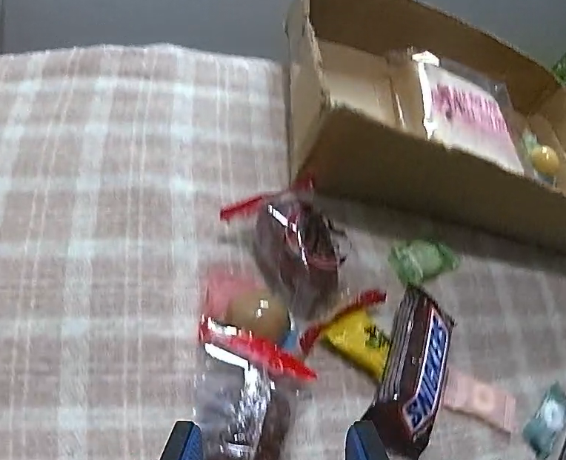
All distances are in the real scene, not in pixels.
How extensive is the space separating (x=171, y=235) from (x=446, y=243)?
0.164m

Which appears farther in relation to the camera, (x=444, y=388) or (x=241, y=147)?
(x=241, y=147)

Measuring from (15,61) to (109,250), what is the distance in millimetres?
162

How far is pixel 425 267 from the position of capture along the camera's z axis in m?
0.250

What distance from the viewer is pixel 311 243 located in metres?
0.200

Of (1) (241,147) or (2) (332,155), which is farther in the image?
(1) (241,147)

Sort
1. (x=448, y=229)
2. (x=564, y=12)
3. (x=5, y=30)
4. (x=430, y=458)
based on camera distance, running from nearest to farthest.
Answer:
(x=430, y=458), (x=448, y=229), (x=5, y=30), (x=564, y=12)

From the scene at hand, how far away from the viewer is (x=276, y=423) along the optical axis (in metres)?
0.153

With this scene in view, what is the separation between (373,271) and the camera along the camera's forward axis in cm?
24.0

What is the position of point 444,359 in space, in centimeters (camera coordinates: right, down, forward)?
(7.7, 5.9, 20.0)

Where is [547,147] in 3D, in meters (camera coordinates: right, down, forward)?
(0.223, -0.080, 0.340)

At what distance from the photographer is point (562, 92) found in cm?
35.7

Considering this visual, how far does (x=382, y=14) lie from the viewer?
0.326 m

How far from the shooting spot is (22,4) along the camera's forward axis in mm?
586

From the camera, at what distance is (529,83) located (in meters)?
0.369

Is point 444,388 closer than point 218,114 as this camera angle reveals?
Yes

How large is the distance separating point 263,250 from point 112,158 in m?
0.096

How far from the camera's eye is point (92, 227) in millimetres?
205

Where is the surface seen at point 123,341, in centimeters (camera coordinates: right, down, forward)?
(-6.8, 4.5, 18.0)

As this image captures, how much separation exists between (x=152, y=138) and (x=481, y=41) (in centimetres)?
28.3

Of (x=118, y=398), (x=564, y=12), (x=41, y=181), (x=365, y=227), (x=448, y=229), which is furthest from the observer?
(x=564, y=12)

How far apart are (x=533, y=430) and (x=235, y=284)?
0.607 feet

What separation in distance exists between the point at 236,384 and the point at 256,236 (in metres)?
0.079
